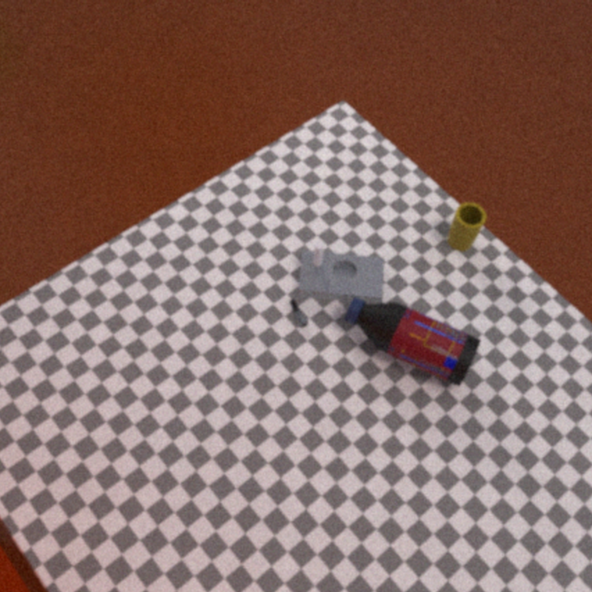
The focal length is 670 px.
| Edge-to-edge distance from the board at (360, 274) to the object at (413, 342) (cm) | 1.5 |
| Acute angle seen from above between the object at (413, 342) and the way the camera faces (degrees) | 65 |
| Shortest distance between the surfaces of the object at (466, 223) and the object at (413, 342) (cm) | 12.3 |
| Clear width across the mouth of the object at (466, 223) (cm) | 2.9 |
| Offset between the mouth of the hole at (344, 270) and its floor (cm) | 0.8 |
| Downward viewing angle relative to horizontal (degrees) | 61 |
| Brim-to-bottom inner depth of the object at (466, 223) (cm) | 5.2 |
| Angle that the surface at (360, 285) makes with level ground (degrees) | 1 |
